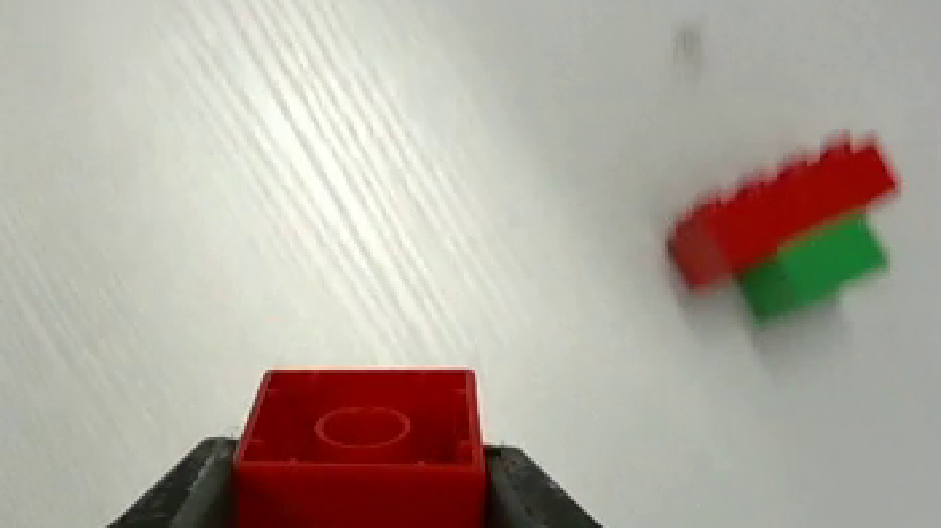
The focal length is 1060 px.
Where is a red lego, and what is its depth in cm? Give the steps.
Location: (357, 462)
Edges: (234, 490), (483, 490)
Size in the image = 483 - 234 = 249 px
Real size: about 3.1 cm
Distance from the camera = focal length * real size / size in the image = 1060 * 3.1 / 249 = 13.2 cm
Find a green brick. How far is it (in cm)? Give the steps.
Location: (835, 255)
Edges: (747, 302), (876, 237)
Size in the image = sqrt((876 - 747)^2 + (302 - 237)^2) = 144 px
Real size: about 4.2 cm
Distance from the camera = focal length * real size / size in the image = 1060 * 4.2 / 144 = 30.9 cm
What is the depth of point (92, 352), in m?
0.320
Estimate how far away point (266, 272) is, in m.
0.329
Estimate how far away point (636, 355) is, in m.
0.333
